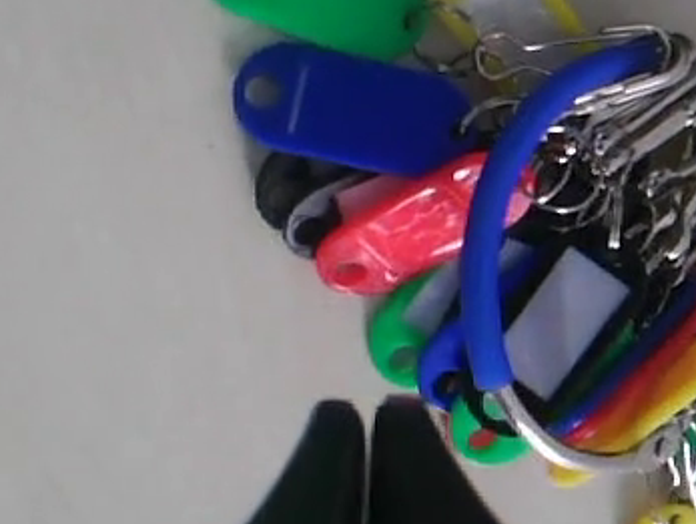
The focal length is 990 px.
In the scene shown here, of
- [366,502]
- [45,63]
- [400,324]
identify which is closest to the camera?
[366,502]

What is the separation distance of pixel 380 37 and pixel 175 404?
3.33 inches

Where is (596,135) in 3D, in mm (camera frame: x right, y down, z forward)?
(48, -25, 190)

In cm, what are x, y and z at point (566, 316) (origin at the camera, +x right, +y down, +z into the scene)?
(4.3, 1.1, 19.4)

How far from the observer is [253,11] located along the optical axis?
0.186 metres

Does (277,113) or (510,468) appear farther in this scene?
(510,468)

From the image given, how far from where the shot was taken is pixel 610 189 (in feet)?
0.635

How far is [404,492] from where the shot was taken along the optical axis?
94 millimetres

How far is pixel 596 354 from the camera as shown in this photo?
195 millimetres

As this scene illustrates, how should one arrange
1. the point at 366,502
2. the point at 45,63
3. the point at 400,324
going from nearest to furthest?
the point at 366,502
the point at 45,63
the point at 400,324

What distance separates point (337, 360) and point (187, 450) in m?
0.036

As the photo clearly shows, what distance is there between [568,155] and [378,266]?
0.143 feet

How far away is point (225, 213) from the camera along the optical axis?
198 mm

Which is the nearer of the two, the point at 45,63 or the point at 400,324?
the point at 45,63

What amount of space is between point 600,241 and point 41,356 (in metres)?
0.111

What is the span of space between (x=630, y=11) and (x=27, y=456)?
0.508 ft

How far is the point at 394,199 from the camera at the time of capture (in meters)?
0.189

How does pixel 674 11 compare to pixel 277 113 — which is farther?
pixel 674 11

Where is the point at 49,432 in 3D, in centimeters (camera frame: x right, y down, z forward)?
(-5.8, 3.3, 19.8)

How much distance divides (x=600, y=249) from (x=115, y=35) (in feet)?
0.335

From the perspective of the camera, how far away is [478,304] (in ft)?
0.579

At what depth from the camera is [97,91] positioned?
187mm

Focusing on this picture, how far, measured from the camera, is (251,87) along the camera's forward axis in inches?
7.45
